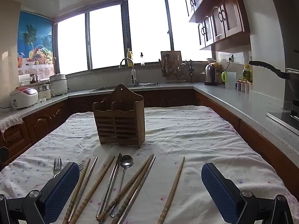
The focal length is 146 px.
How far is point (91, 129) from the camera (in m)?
0.598
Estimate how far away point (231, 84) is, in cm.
113.9
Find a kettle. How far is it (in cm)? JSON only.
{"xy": [210, 74], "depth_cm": 134.1}
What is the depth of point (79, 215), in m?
0.200
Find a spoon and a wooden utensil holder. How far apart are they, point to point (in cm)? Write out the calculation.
Spoon: at (126, 161), depth ≈ 34.8 cm
Wooden utensil holder: at (119, 121), depth ≈ 41.9 cm
Gap across the image ≈ 10.1 cm
Depth gap = 41.9 − 34.8 = 7.1 cm
Total distance = √(gap across the image² + depth gap²) = √(10.1² + 7.1²) = 12.3 cm
